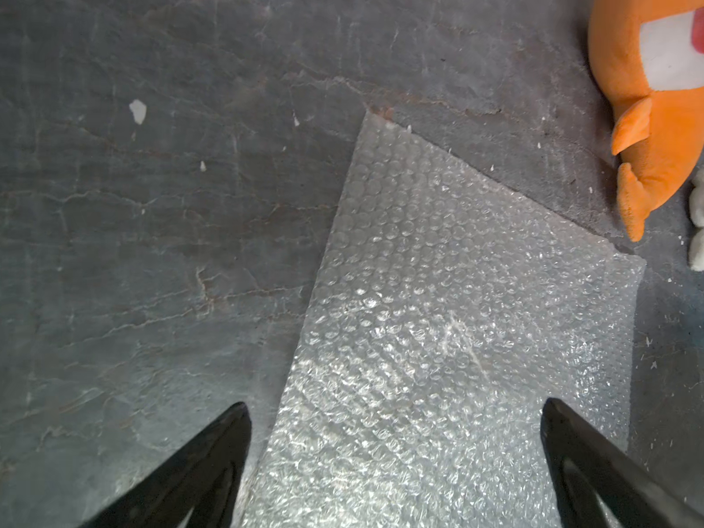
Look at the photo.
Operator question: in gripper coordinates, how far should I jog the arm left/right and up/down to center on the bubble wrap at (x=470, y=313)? Right by 5.3cm, then down by 4.2cm.
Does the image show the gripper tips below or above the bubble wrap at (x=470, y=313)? Below.
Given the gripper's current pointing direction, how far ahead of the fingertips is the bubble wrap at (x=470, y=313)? About 11.0cm.
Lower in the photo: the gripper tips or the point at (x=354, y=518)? The point at (x=354, y=518).
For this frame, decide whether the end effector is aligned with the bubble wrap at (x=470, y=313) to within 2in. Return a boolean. False
